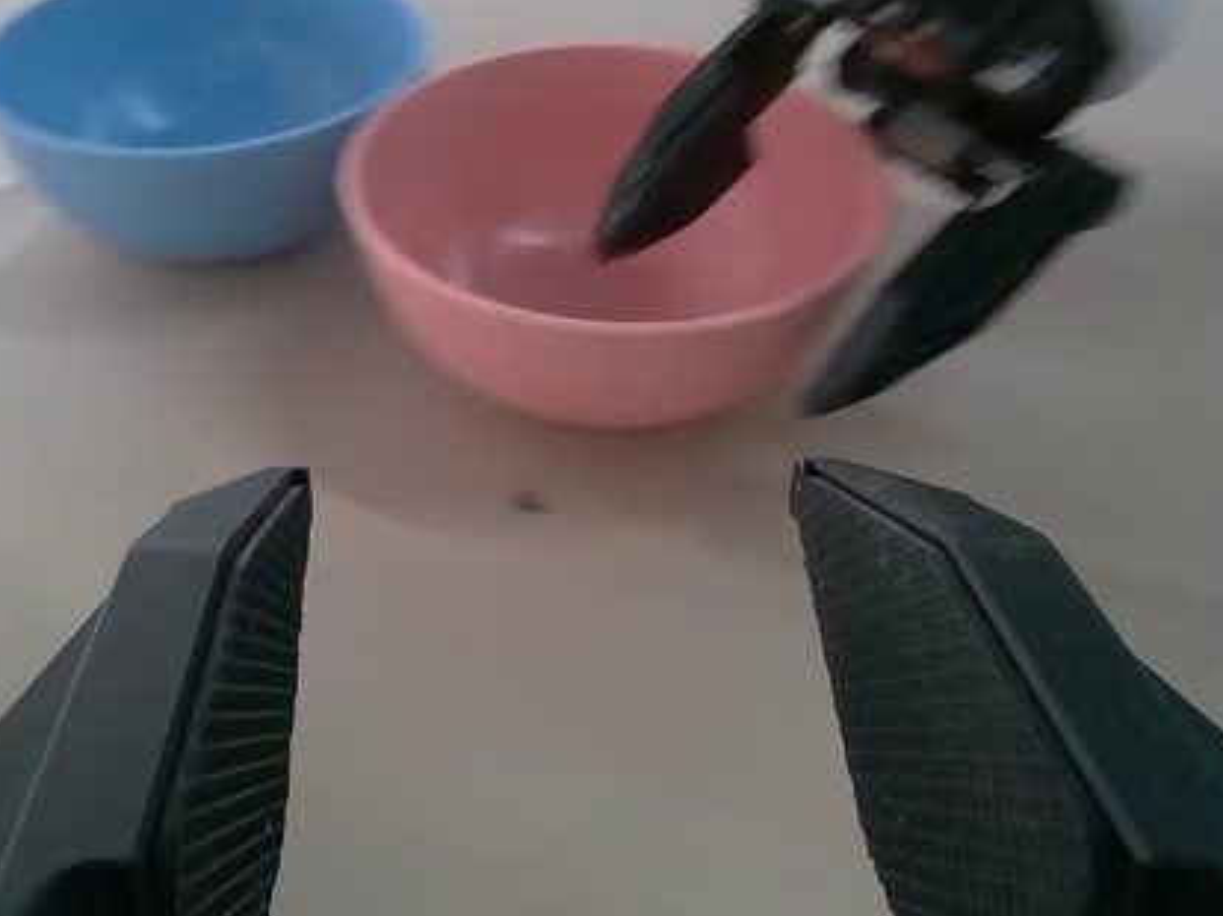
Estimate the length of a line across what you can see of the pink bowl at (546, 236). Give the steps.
True size: about 12.2 cm
Edges: (355, 236), (884, 236)
Size in pixels = 884 - 355 = 529 px
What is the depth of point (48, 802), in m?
0.062
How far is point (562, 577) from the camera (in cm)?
26.7
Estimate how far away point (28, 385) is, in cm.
32.6
